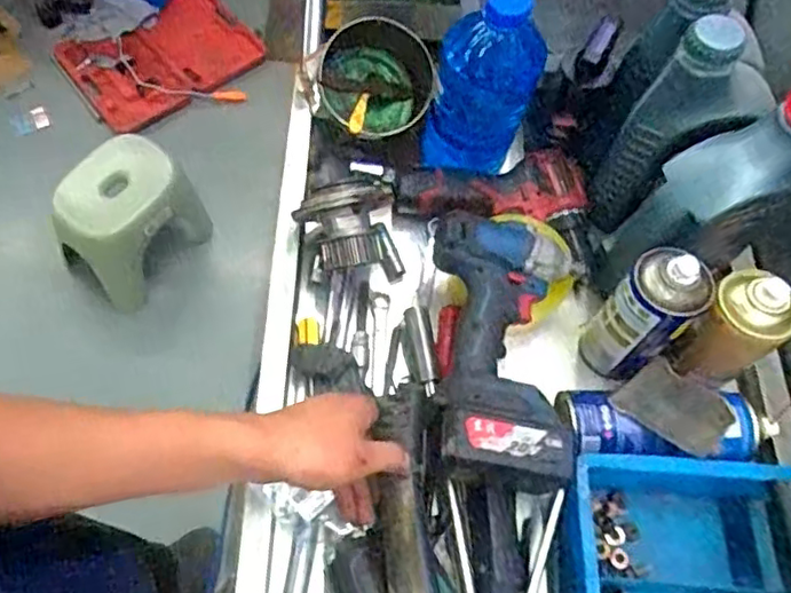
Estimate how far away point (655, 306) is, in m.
0.61
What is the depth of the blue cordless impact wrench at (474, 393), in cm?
63.4
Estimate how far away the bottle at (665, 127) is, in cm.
65.4
